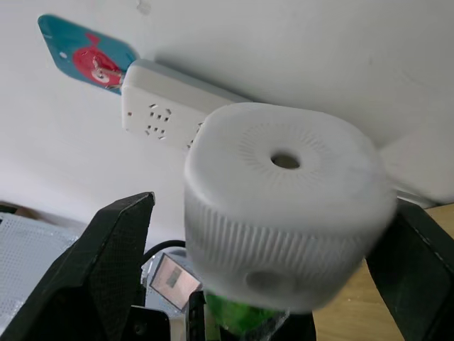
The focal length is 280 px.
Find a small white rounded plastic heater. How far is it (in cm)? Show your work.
Location: (291, 199)
Endpoints: (185, 193), (386, 224)
Span in pixels = √((386 - 185)² + (224 - 193)²) = 203 px
True span ≈ 5.1 cm
Depth = focal length · true span / span in pixels = 280 · 5.1 / 203 = 7.0 cm
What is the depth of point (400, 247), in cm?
7.3
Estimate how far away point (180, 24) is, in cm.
18.4
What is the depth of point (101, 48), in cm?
21.7
